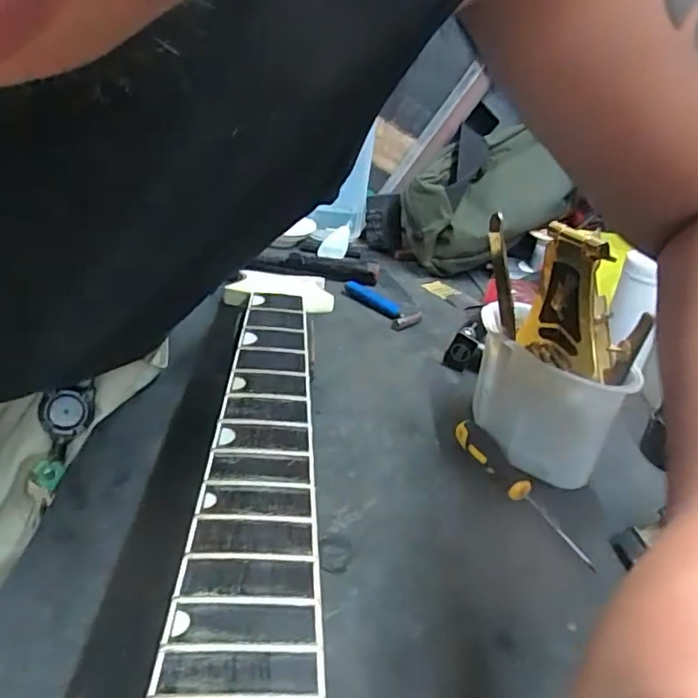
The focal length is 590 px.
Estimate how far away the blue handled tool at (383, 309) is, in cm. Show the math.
Opposite edges: (344, 286), (417, 323)
Physical size parallel to the image plane: about 9.8 cm
Apparent size = sqrt((417 - 344)^2 + (323 - 286)^2) = 82 px
Depth = focal length * physical size / apparent size = 590 * 9.8 / 82 = 70.5 cm
